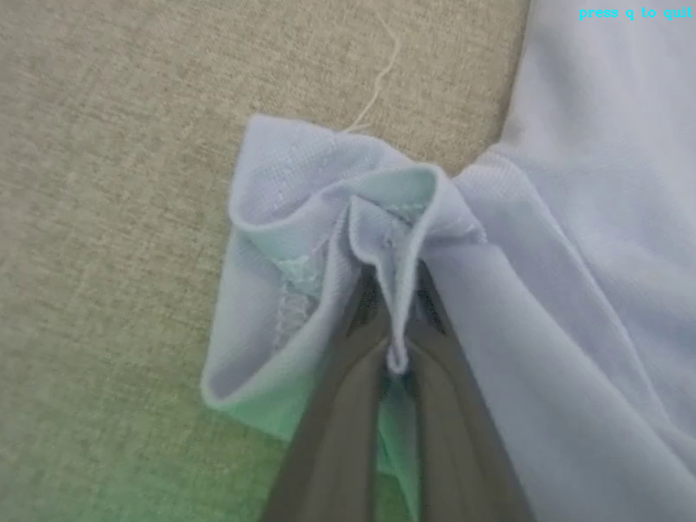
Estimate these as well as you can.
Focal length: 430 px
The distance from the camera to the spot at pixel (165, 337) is 9.2 cm.
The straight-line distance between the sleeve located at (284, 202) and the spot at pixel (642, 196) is 10.0 cm.
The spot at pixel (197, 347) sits 9.2 cm from the camera.
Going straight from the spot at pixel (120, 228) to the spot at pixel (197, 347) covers 3.1 cm.
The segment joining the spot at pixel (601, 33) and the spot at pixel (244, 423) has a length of 14.8 cm.
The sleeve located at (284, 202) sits 10.0 cm from the camera.
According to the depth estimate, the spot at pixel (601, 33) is 12.2 cm from the camera.
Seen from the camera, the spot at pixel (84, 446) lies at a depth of 8.7 cm.
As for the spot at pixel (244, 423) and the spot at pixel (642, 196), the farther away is the spot at pixel (642, 196).
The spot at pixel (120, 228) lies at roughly 9.5 cm from the camera.
